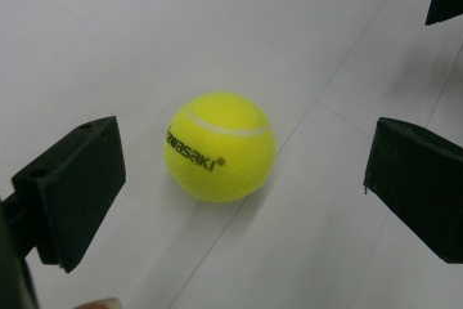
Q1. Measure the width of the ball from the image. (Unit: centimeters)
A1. 6.3 centimetres

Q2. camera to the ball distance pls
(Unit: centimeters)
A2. 14.2 centimetres

